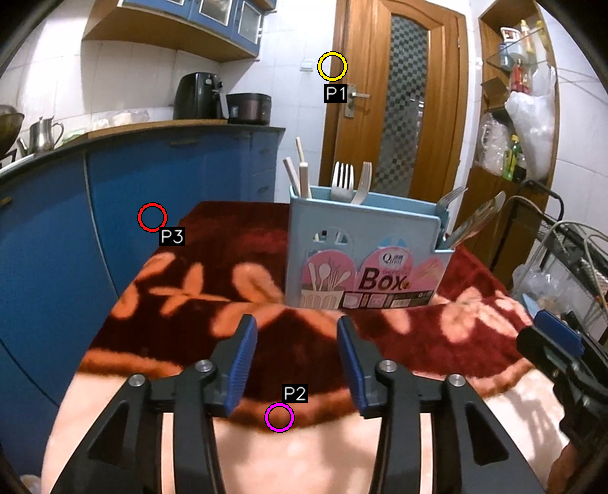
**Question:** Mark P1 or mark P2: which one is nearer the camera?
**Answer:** Mark P2

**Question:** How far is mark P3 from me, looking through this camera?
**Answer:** Roughly 0.597 m

